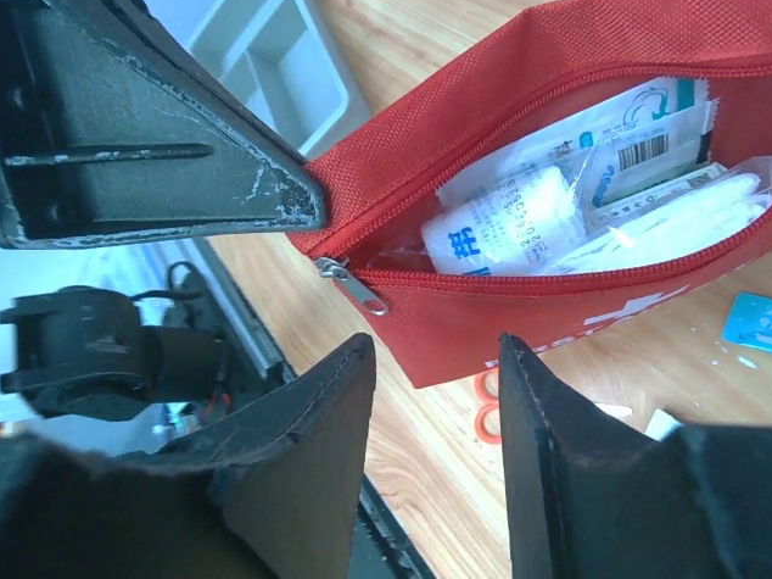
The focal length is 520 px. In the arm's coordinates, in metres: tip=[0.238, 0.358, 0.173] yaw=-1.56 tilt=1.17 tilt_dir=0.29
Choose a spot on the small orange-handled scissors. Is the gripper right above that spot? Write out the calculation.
Small orange-handled scissors: at (484, 438)
Spot straight below the gripper: (605, 369)
Gap right in the image ≈ -0.075 m
Gap up in the image ≈ -0.037 m
Image right, in the arm's axes = (cos(yaw), sin(yaw)) = (cos(-1.56), sin(-1.56)) = (0.011, -1.000)
Image up, in the arm's axes = (-sin(yaw), cos(yaw)) = (1.000, 0.011)
Move = gap right · image right + gap up · image up = -0.075 · (0.011, -1.000) + (-0.037) · (1.000, 0.011) = (-0.038, 0.075) m
New position = tip + move = (0.238, 0.358) + (-0.038, 0.075) = (0.200, 0.433) m
Distance to move = √((-0.038)² + 0.075²) = 0.084 m
Lined up (within 0.02 m)? 0.084 ≥ 0.02, so no
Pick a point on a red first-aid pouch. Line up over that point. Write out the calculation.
Red first-aid pouch: at (587, 45)
Spot straight below the gripper: (605, 369)
Gap right in the image ≈ 0.043 m (measured parallel to the ground, though from here the point appears left of the landing spot)
Gap up in the image ≈ 0.094 m
Image right, in the arm's axes = (cos(yaw), sin(yaw)) = (cos(-1.56), sin(-1.56)) = (0.011, -1.000)
Image up, in the arm's axes = (-sin(yaw), cos(yaw)) = (1.000, 0.011)
Move = gap right · image right + gap up · image up = 0.043 · (0.011, -1.000) + 0.094 · (1.000, 0.011) = (0.094, -0.042) m
New position = tip + move = (0.238, 0.358) + (0.094, -0.042) = (0.332, 0.316) m
Distance to move = √(0.094² + (-0.042)²) = 0.103 m
Lined up to begin with (within 0.02 m)? 0.103 ≥ 0.02, so no
